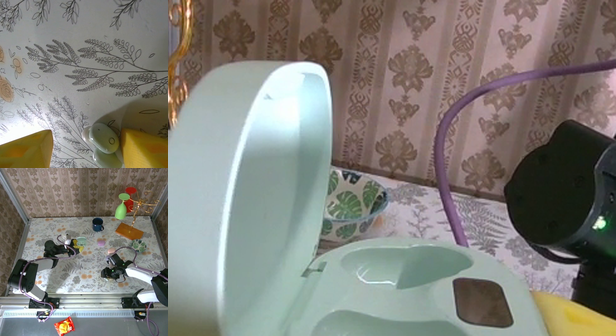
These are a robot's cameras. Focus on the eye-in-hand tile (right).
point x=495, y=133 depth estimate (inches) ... 29
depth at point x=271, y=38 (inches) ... 30
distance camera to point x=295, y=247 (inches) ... 4
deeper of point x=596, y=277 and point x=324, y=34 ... point x=324, y=34
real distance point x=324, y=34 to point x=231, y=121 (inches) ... 28
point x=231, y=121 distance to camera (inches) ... 2
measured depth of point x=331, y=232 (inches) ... 20
